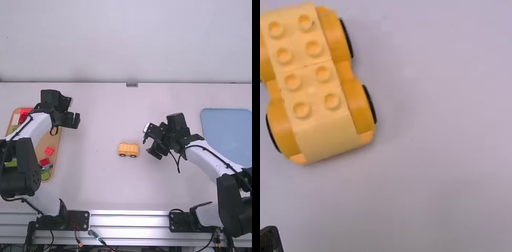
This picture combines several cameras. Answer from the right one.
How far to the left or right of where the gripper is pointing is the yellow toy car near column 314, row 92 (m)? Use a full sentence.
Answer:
The lateral shift required before the jaws line up with the yellow toy car near column 314, row 92 is 0.056 metres to the left.
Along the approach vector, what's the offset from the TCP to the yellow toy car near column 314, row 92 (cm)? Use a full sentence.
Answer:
Ignoring sideways offset, the yellow toy car near column 314, row 92 is ahead of the fingertips along the gripper's axis by 7.6 centimetres.
